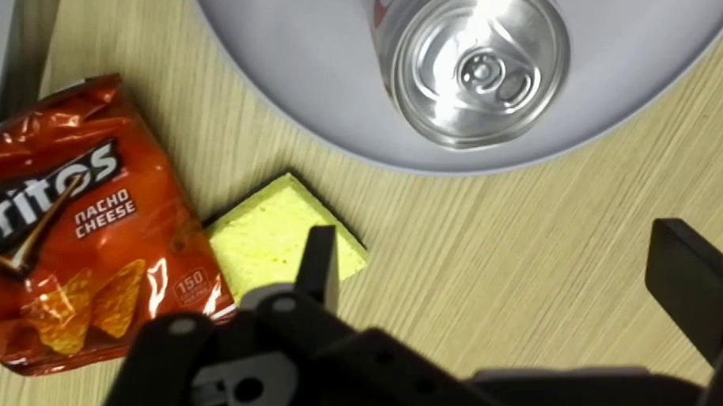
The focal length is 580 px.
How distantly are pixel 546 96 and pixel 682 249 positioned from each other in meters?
0.061

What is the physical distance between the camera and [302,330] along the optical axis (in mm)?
106

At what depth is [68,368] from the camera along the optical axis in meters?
0.288

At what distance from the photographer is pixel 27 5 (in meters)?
0.239

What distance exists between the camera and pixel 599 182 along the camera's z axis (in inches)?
13.16

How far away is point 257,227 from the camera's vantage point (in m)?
0.299

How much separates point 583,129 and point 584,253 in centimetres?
10.2

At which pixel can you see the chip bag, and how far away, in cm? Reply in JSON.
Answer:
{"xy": [87, 242], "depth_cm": 25.5}

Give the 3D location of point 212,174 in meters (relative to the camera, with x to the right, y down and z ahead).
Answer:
(-0.076, -0.015, 0.300)

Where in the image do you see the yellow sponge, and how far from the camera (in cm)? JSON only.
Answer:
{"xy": [269, 234], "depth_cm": 30.2}

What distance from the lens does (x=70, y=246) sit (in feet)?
0.819

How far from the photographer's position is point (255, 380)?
0.108m

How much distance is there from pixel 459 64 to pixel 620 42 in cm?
15.7

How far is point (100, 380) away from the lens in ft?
1.234

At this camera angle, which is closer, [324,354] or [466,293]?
[324,354]

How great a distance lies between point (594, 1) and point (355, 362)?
0.240 metres

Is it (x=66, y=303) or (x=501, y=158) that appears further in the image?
(x=501, y=158)

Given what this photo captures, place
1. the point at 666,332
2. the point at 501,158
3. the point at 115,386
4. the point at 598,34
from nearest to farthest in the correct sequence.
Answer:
the point at 115,386 → the point at 598,34 → the point at 501,158 → the point at 666,332

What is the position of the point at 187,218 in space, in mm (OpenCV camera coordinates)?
(-84, 7, 285)
